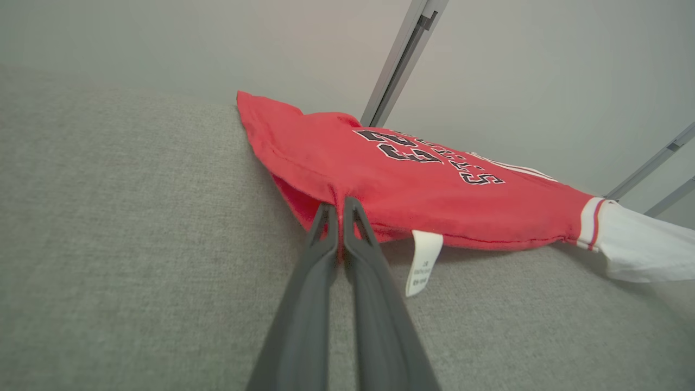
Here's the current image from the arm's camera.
I'd like the distance from the camera to the spot at pixel (x=209, y=186). No need to be exact. -> ~171 millimetres
What is the depth value of the spot at pixel (x=92, y=321)? No need to be exact. -> ~100 millimetres
How far apart, point to point, are the spot at pixel (x=209, y=186) and the spot at pixel (x=92, y=321)? No need to be exact. -> ~90 millimetres
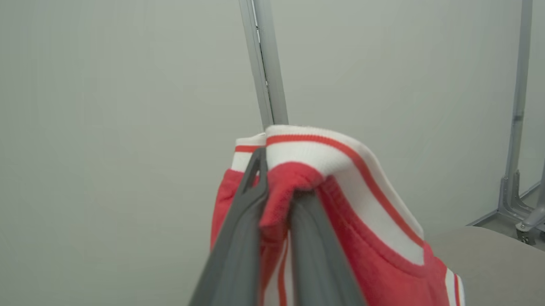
I'd like the distance from the camera to the spot at pixel (x=391, y=143). No need to be exact. -> ~714 millimetres
What is the depth value of the spot at pixel (x=479, y=282)? No need to be exact. -> ~510 millimetres
How far apart, point to point, are the spot at pixel (x=519, y=44) and the spot at pixel (x=17, y=205)? No need to be exact. -> ~1419 millimetres
